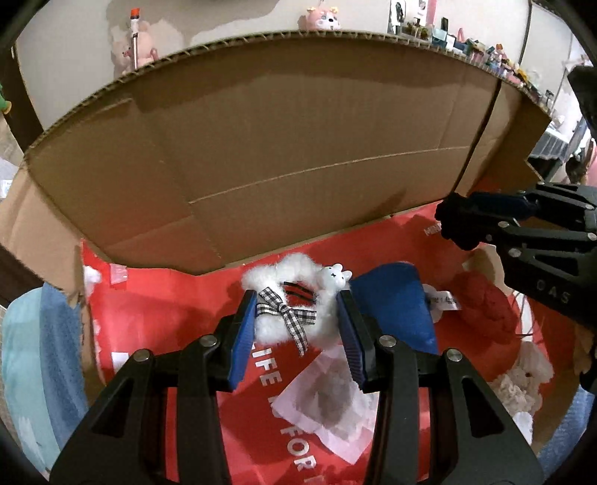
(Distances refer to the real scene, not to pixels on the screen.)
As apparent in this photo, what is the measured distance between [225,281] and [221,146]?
9.8cm

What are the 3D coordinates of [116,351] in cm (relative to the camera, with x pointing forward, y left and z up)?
(8.5, 9.7, -6.1)

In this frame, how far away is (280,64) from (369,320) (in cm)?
10.5

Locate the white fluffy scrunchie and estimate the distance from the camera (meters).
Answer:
[294, 298], 0.124 meters

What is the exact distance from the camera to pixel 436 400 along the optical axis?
0.051 meters

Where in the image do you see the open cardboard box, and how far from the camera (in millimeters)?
(298,149), 100 millimeters

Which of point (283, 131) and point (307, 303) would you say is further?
point (307, 303)

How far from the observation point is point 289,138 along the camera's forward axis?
9.4 cm

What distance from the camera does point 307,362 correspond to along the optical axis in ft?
0.414

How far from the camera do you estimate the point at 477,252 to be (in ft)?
0.525

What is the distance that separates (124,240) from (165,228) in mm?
27

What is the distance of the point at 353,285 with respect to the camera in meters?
0.145

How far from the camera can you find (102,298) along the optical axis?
0.088 m

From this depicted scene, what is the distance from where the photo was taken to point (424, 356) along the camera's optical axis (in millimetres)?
68

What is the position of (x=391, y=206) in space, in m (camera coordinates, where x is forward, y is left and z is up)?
(0.171, -0.076, 0.025)

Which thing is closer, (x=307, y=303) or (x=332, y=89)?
(x=332, y=89)

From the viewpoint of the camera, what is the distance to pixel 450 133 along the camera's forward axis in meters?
0.118

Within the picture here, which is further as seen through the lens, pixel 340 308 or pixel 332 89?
pixel 340 308

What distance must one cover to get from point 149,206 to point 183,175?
2.5 centimetres
